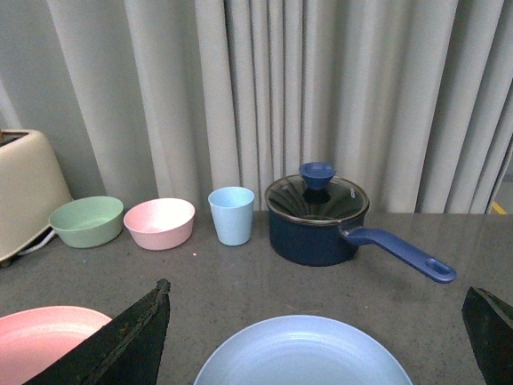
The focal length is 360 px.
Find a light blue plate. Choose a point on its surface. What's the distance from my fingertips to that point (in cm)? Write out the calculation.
Where the fingertips would meet: at (312, 297), depth ≈ 10.0 cm
Light blue plate: at (302, 373), depth ≈ 38.2 cm
Ahead = object depth - fingertip depth = 38.2 - 10.0 = 28.2 cm
Right of the fingertips ≈ 1.1 cm
Down from the fingertips ≈ 14.7 cm
Straight-line distance = √(ahead² + right² + down²) = √(28.2² + 1.1² + 14.7²) = 31.8 cm
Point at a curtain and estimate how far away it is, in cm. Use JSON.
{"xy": [266, 89], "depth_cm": 57.8}
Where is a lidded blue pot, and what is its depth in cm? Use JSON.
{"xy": [315, 227], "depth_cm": 51.4}
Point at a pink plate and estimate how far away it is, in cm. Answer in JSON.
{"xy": [40, 342], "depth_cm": 40.6}
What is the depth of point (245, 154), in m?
0.646
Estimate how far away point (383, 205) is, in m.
0.741
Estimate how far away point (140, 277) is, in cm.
53.2
